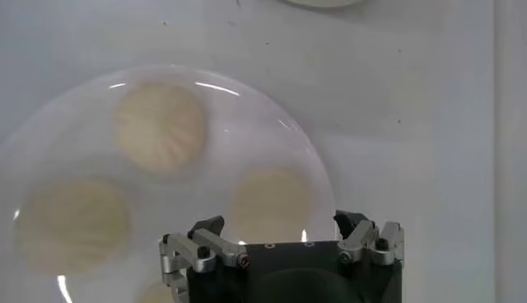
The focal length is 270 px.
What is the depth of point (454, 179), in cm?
36.0
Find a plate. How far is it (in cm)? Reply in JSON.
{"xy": [49, 140], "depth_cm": 23.3}
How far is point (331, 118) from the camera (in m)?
0.324
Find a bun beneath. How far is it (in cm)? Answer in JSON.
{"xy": [271, 202], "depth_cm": 28.9}
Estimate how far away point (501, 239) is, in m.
0.365
